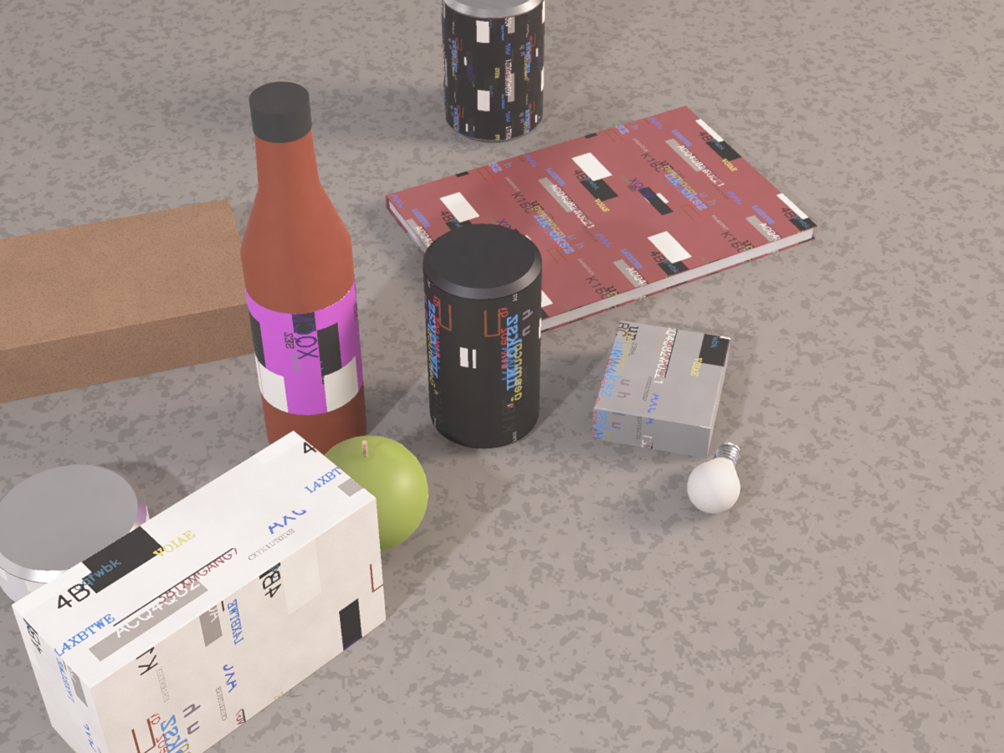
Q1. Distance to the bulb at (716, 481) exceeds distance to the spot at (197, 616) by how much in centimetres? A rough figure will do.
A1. approximately 16 centimeters

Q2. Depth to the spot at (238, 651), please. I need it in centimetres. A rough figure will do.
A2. approximately 75 centimeters

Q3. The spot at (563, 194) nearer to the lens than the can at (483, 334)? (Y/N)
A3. N

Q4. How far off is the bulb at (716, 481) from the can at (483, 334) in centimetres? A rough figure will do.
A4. approximately 15 centimeters

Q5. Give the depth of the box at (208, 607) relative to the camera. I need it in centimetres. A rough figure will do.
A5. approximately 72 centimeters

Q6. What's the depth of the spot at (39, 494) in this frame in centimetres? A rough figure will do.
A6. approximately 86 centimeters

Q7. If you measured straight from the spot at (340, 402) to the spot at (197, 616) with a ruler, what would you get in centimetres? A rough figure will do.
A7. approximately 21 centimeters

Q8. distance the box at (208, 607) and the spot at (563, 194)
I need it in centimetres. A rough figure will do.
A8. approximately 48 centimeters

